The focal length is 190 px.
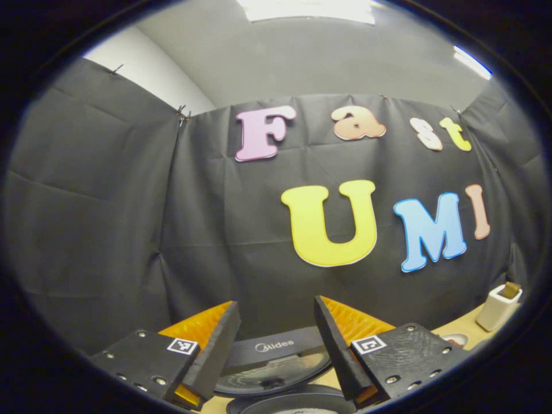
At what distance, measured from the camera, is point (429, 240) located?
497 millimetres

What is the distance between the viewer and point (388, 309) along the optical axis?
0.47 metres

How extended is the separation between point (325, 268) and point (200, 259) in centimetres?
45.9

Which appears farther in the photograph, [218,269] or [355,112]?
[355,112]

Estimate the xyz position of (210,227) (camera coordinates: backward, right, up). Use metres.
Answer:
(-0.658, -0.248, -0.090)

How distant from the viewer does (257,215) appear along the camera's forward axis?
2.129 ft

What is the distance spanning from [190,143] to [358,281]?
0.95m

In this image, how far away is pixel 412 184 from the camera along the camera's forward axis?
0.58 metres

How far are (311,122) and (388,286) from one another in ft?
2.60

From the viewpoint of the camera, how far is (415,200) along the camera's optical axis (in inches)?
21.34

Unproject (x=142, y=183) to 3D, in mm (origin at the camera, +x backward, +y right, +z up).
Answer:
(-615, -554, 111)

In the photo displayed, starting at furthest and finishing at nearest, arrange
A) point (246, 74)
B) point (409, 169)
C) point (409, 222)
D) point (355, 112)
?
point (246, 74), point (355, 112), point (409, 169), point (409, 222)

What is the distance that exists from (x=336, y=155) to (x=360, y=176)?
0.13 meters

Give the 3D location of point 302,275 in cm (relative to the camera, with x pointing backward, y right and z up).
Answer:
(-56.9, 8.7, -26.0)

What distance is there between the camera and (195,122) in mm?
800

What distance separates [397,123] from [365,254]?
71.7 centimetres

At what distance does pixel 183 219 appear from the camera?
68.4 cm

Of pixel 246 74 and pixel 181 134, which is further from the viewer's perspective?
pixel 246 74

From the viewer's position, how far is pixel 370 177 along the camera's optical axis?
2.028 feet

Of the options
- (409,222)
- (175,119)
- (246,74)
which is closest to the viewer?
(409,222)

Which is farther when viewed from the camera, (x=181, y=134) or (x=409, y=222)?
(x=181, y=134)

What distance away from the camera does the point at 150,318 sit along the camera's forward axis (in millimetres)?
457

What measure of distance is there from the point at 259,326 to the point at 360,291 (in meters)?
0.39
